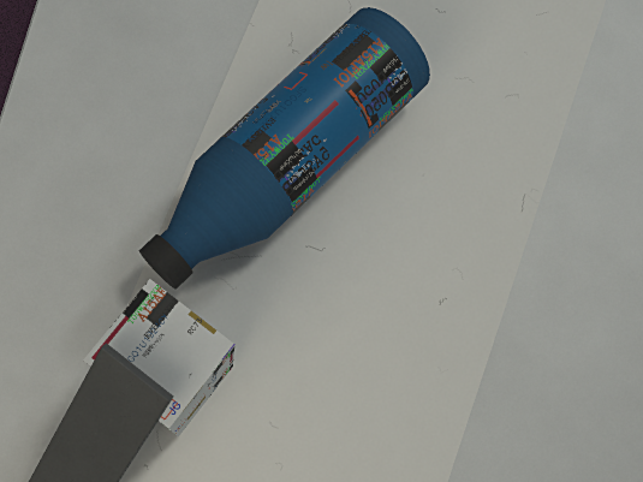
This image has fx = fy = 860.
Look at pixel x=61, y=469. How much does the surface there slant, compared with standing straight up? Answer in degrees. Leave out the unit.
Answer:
45
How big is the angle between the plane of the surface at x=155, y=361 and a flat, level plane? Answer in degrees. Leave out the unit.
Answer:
0
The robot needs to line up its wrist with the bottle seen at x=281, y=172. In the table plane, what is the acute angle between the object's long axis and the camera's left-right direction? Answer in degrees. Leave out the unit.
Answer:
46
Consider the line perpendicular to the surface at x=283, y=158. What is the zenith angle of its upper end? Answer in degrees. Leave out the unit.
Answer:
18
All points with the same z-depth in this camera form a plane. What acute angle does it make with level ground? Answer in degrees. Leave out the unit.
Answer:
17
